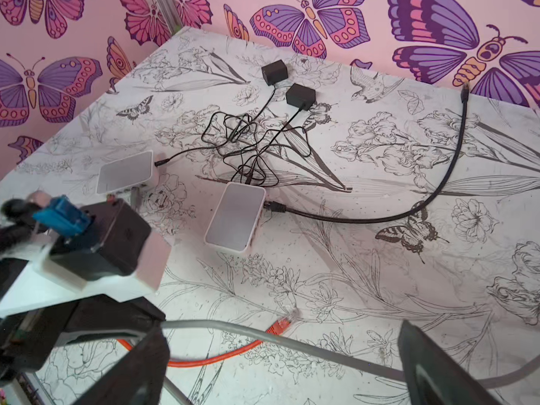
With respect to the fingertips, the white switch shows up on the left side of the frame.
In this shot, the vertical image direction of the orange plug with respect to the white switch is down.
